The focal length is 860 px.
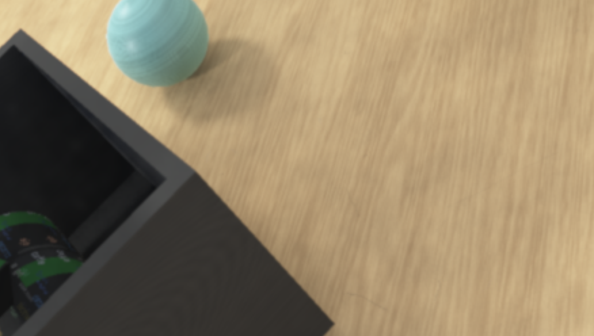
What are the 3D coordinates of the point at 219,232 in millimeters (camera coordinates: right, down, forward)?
(-30, 25, 333)

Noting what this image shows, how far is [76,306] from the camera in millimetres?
308

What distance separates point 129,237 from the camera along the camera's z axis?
0.31 metres

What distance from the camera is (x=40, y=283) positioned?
0.41m

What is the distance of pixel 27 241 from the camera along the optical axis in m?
0.44

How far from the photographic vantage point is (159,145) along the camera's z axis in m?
0.33

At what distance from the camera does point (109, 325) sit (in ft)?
1.05

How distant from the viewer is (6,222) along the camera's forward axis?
1.483 ft

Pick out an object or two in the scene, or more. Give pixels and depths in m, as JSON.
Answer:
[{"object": "ball", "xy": [157, 35], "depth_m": 0.521}]

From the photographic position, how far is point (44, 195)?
1.636ft
